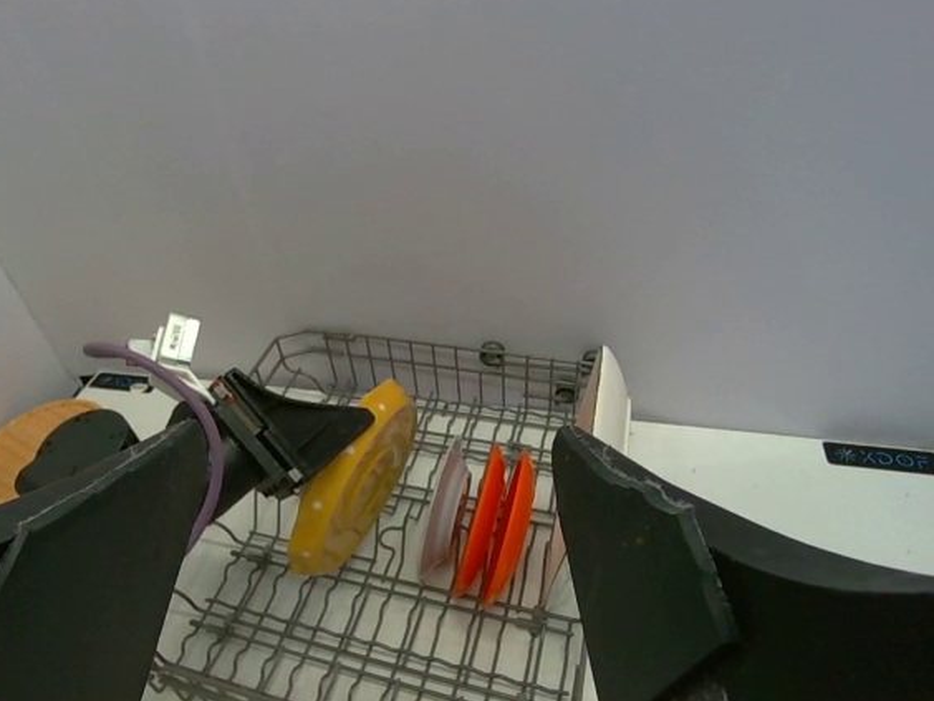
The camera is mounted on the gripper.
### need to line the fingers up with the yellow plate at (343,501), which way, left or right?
The yellow plate at (343,501)? left.

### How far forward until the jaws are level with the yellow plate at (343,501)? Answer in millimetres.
About 163 mm along the axis.

